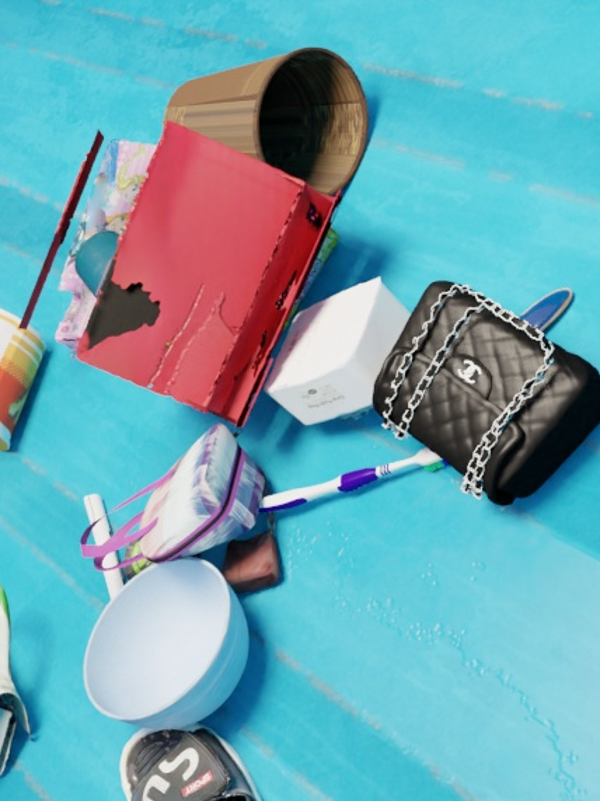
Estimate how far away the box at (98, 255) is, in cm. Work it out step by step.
Endpoints: (133, 141), (56, 341)
Actual span ~ 22.5 cm
Apparent span = sqrt((133 - 56)**2 + (341 - 141)**2) = 214 px
Focal length ~ 1290 px
Depth = focal length * actual span / apparent span = 1290 * 22.5 / 214 = 135.6 cm
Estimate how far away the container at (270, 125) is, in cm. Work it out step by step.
Endpoints: (177, 87), (358, 168)
Actual span ~ 18.6 cm
Apparent span = sqrt((358 - 177)**2 + (168 - 87)**2) = 198 px
Depth = focal length * actual span / apparent span = 1290 * 18.6 / 198 = 121.2 cm
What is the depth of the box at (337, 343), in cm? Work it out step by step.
Endpoints: (374, 278), (311, 425)
Actual span ~ 13.3 cm
Apparent span = sqrt((374 - 311)**2 + (425 - 278)**2) = 160 px
Depth = focal length * actual span / apparent span = 1290 * 13.3 / 160 = 107.2 cm
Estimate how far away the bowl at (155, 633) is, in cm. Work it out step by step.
Endpoints: (165, 561), (165, 729)
Actual span ~ 13.9 cm
Apparent span = 729 - 561 = 168 px
Depth = focal length * actual span / apparent span = 1290 * 13.9 / 168 = 106.7 cm
